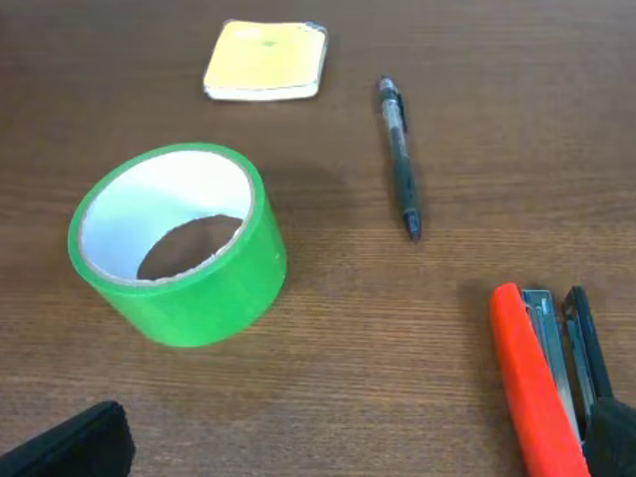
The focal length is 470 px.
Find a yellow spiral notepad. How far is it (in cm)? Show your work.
Position in the image: (268, 55)
Endpoints: (210, 60), (323, 60)
Span in the image = 323 - 210 = 113 px
Real span ≈ 8.6 cm
Depth = focal length * real span / span in the image = 470 * 8.6 / 113 = 35.8 cm
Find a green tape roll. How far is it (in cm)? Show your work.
Position in the image: (187, 183)
Endpoints: (116, 170), (260, 314)
Span in the image = sqrt((260 - 116)^2 + (314 - 170)^2) = 204 px
Real span ≈ 9.8 cm
Depth = focal length * real span / span in the image = 470 * 9.8 / 204 = 22.6 cm
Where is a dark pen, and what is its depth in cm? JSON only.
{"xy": [390, 99], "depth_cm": 31.3}
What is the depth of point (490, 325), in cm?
22.1
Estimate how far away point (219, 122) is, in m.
0.323
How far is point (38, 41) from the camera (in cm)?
40.8
